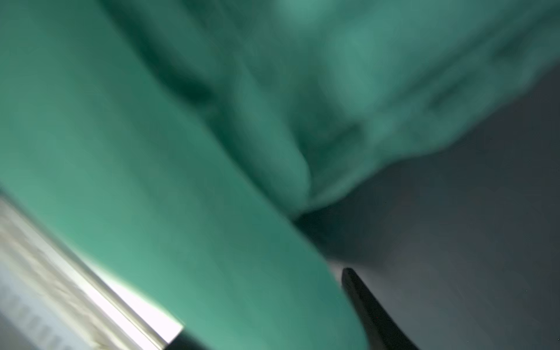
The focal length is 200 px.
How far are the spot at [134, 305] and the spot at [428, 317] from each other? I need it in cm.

19.4 cm or so.

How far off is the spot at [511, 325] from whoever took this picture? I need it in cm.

10.7 cm from the camera.

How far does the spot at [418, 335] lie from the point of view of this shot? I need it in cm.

11.5 cm or so.

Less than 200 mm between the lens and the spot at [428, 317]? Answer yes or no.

Yes

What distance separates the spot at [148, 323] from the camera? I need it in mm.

Somewhere near 142 mm.

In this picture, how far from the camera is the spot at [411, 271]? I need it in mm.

It's about 111 mm away.

